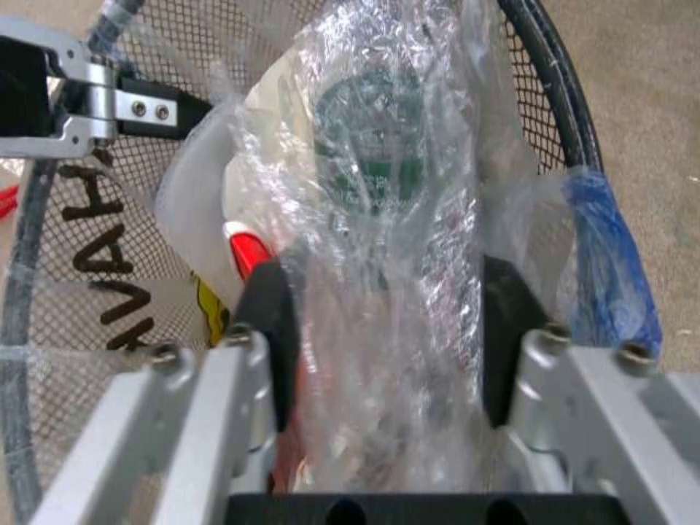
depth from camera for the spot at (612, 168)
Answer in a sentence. I'd say 60.2 centimetres.
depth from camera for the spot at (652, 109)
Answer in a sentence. I'd say 64.4 centimetres.
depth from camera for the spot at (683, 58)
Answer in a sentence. I'd say 69.6 centimetres.
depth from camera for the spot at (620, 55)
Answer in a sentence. I'd say 70.9 centimetres.
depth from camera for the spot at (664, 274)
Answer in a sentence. I'd say 52.8 centimetres.
